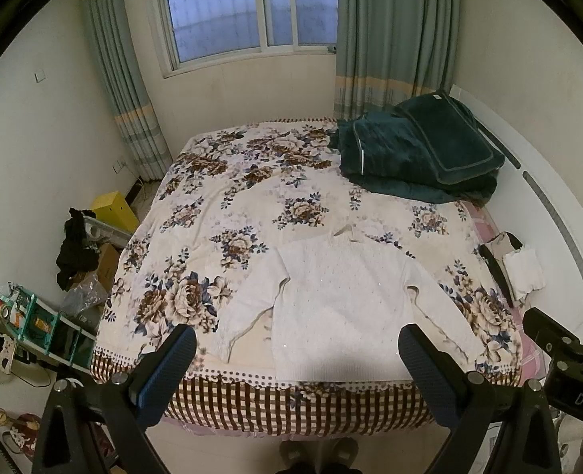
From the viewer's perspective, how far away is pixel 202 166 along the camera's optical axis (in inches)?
51.63

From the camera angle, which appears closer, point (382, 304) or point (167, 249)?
point (382, 304)

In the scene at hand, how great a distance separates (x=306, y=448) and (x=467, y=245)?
1.15 metres

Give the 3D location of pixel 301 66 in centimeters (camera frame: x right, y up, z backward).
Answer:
(6.4, 123.2, -147.4)

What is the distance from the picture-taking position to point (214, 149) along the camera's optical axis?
141.4 centimetres

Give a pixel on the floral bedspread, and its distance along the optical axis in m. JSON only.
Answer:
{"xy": [230, 182], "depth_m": 1.185}

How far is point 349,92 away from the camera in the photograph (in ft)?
4.91

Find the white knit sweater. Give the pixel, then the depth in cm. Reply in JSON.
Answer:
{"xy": [334, 298], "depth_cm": 77.6}

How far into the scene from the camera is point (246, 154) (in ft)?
4.37

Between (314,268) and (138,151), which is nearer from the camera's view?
(314,268)

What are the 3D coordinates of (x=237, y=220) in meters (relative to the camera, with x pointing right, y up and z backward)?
(-0.227, 0.070, -1.021)

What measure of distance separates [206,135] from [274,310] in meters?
1.35

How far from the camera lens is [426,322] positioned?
69.7 centimetres

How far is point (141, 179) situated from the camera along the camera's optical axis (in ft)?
6.88

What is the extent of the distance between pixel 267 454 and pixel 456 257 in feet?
3.94

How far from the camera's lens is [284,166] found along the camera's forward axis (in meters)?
1.24

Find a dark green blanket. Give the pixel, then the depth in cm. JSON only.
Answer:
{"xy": [419, 154], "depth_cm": 100.3}

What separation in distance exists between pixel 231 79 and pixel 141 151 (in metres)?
1.01

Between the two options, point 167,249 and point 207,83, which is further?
point 207,83

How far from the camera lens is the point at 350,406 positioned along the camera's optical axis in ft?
1.83
